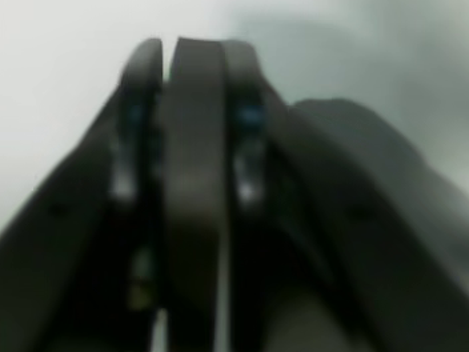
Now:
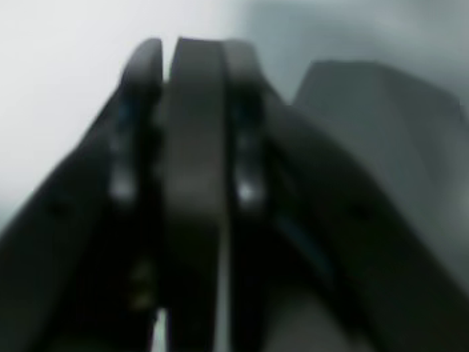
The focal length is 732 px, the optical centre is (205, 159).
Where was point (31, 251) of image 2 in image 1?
on the gripper
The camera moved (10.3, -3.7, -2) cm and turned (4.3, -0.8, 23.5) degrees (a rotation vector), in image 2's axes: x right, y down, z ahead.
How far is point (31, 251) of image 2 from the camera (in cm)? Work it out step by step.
Match in image 1: it moves with the camera, so can't triangulate
Depth by eye ≈ 7.6 cm
